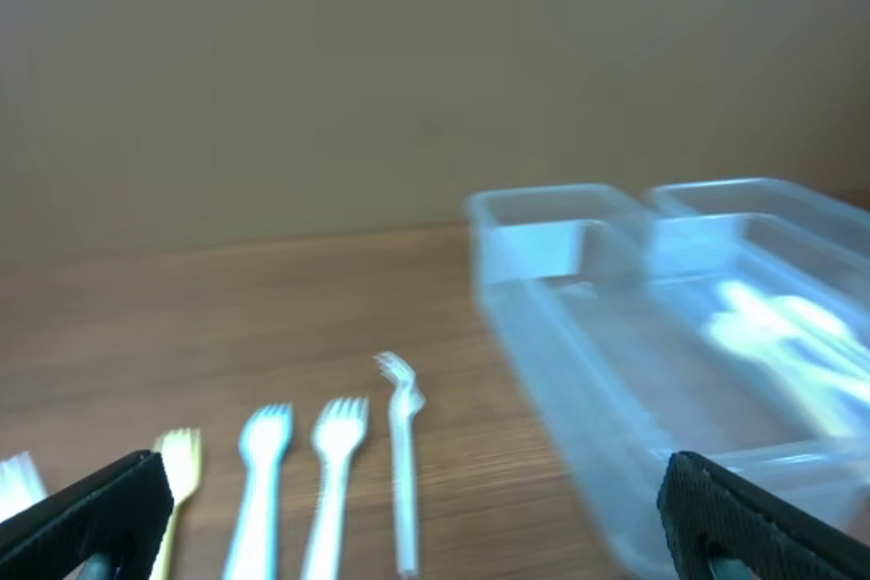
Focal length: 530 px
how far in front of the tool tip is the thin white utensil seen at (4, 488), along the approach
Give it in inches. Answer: 6.2 in
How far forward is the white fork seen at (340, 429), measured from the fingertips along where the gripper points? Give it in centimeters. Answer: 19.9 cm
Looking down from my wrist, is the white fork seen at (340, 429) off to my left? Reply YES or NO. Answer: YES
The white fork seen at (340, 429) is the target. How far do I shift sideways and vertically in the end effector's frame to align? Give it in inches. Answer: 2.0 in to the left, 6.3 in down
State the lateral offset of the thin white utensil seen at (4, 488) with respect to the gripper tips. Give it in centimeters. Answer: 25.0 cm to the left
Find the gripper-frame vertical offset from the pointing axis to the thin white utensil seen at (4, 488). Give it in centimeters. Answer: 17.3 cm down
